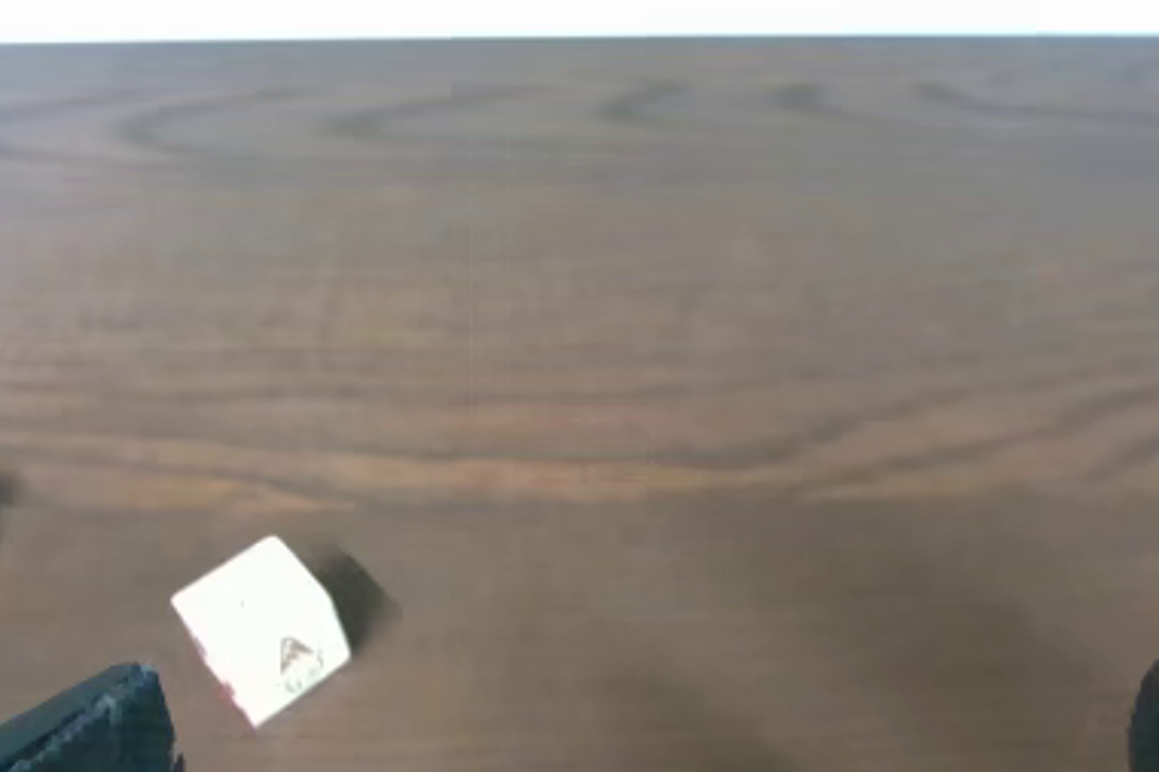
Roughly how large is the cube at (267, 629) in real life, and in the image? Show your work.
Physical size ≈ 3.9 cm
Opposite edges: (225, 565), (307, 689)
Apparent size = √((307 - 225)² + (689 - 565)²) = 149 px
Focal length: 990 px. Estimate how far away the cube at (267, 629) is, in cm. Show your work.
Depth = focal length · physical size / apparent size = 990 · 3.9 / 149 = 25.9 cm
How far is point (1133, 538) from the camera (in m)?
0.305
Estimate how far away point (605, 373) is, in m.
0.356
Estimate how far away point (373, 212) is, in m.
0.428
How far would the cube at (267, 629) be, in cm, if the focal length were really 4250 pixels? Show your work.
Depth = focal length · physical size / apparent size = 4250 · 3.9 / 149 = 111.2 cm
